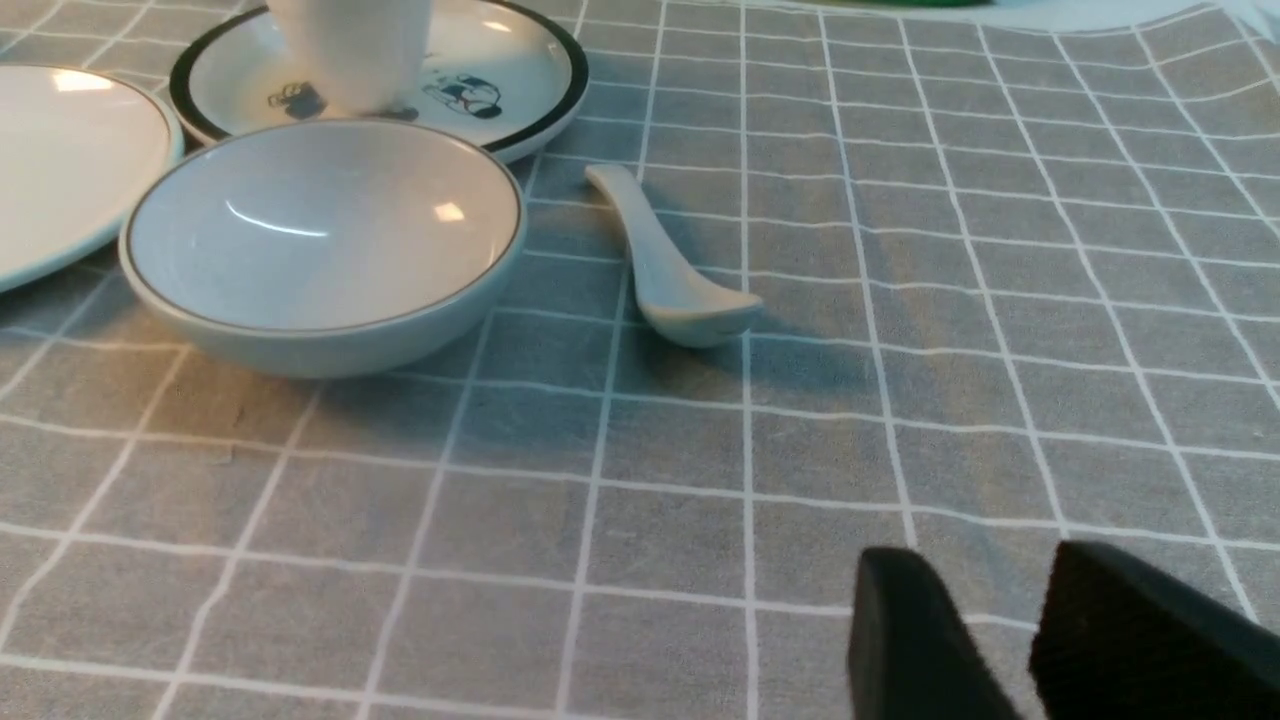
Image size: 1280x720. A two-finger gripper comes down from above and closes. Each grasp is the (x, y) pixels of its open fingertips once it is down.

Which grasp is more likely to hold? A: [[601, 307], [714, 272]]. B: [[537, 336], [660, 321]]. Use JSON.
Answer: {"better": "A", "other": "finger_hits_object"}

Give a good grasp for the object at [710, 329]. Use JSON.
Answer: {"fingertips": [[599, 280], [705, 260]]}

